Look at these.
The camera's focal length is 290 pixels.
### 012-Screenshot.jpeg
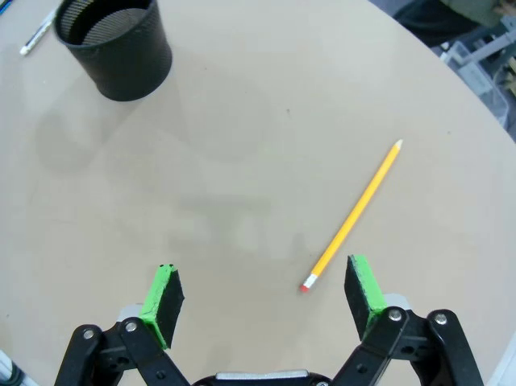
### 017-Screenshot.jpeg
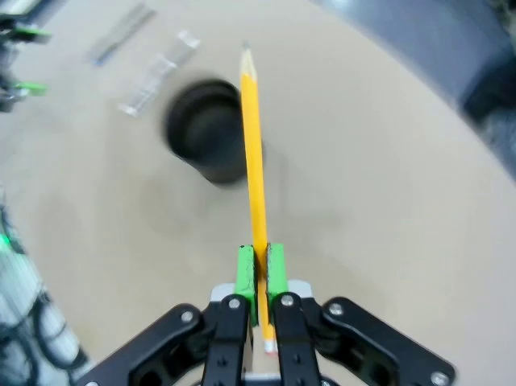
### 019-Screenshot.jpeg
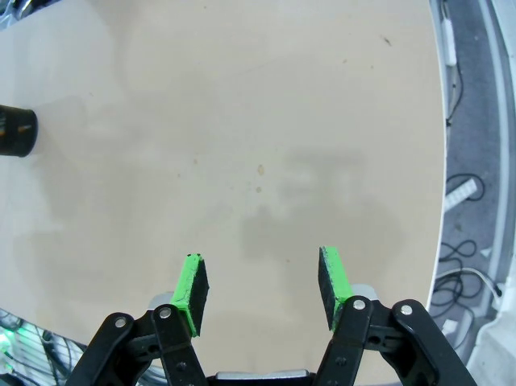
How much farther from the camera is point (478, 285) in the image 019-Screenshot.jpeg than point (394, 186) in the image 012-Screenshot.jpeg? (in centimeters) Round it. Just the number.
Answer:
80
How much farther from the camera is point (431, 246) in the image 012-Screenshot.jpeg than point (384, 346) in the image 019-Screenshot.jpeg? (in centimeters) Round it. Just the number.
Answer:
18
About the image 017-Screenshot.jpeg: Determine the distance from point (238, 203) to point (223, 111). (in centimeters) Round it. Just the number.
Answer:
11
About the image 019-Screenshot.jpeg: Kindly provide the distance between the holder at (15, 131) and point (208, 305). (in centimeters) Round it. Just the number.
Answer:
38
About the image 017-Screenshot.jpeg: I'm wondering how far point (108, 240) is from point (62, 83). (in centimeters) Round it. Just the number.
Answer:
30
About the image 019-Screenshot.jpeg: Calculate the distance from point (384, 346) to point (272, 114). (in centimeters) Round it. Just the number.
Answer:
28
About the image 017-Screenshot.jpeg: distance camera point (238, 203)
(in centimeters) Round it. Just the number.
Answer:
33
